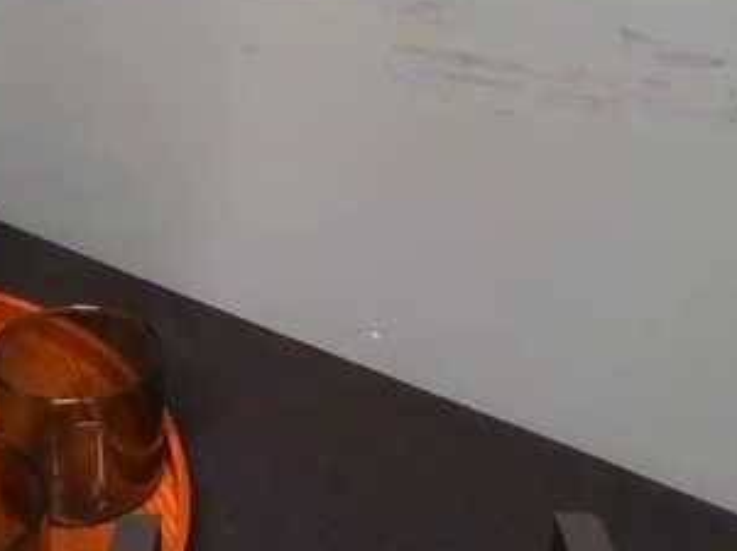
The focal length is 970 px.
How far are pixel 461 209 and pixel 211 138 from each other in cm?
14.2

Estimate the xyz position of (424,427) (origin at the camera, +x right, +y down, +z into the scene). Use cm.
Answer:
(2.5, 6.9, 44.6)

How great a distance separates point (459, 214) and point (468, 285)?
1.36 inches

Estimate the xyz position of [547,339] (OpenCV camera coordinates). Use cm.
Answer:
(8.1, 2.9, 44.5)

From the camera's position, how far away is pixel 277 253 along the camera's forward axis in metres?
0.50

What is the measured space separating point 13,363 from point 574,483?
23.8 centimetres

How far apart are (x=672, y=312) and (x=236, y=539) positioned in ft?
0.67

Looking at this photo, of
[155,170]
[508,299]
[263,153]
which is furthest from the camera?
[155,170]

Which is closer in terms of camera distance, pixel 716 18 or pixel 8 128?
pixel 716 18

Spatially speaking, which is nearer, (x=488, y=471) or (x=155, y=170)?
(x=488, y=471)

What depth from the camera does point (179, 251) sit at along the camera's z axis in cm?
53.4

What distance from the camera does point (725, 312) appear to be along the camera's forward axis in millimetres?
403

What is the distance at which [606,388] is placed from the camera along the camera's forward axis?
1.443ft

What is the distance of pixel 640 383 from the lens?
432 mm

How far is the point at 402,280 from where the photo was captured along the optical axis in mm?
471

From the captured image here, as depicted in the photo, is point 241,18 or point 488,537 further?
point 241,18

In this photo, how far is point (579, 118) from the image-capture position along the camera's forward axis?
40.4 centimetres

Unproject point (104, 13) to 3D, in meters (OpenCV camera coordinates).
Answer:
(-0.141, -0.140, 0.505)

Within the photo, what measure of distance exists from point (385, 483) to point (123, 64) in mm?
264

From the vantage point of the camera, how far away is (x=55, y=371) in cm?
38.3

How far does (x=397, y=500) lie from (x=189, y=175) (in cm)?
21.5

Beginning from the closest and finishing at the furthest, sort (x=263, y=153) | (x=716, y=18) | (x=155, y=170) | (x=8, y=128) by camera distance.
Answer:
1. (x=716, y=18)
2. (x=263, y=153)
3. (x=155, y=170)
4. (x=8, y=128)

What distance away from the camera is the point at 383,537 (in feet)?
1.24
